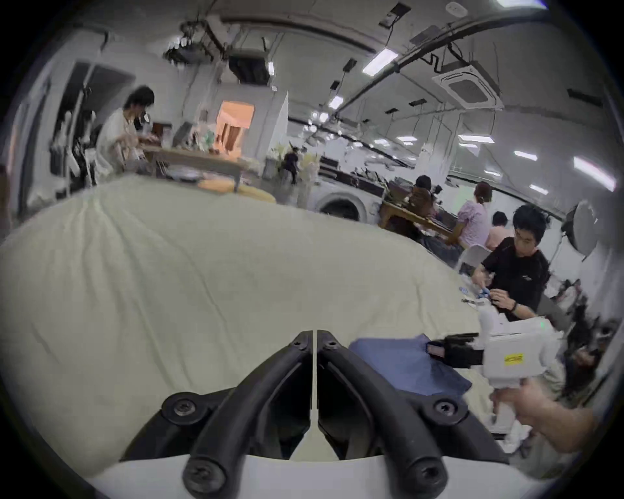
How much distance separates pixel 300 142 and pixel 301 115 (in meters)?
1.175

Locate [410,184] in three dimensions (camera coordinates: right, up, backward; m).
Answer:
(1.308, 0.872, -2.135)

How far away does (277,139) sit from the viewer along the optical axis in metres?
5.830

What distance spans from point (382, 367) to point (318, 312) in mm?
142

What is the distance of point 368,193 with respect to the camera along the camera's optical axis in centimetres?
136.6

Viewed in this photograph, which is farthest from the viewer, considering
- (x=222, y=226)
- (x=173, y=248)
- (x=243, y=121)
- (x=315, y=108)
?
(x=315, y=108)

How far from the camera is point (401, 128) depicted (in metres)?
6.295

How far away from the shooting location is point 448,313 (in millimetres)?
441

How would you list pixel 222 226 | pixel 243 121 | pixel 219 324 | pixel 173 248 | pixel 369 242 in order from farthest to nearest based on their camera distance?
pixel 243 121, pixel 369 242, pixel 222 226, pixel 173 248, pixel 219 324

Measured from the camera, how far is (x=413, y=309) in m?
0.412

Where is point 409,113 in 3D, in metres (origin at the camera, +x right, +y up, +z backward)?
(4.212, 5.925, -5.840)

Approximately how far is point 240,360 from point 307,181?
1.378 meters

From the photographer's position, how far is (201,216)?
1.666ft

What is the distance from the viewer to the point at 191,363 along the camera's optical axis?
157 millimetres

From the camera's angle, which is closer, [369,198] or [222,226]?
[222,226]

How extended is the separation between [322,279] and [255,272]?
5.87 inches

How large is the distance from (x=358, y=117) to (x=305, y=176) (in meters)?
7.711

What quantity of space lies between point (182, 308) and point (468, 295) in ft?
3.214

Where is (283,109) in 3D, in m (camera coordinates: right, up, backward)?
(-0.972, 4.734, -5.014)

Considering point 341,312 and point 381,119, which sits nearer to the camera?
point 341,312

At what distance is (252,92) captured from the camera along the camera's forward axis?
425.0 cm

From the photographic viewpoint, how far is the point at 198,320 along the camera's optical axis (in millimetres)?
212

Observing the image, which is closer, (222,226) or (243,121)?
(222,226)
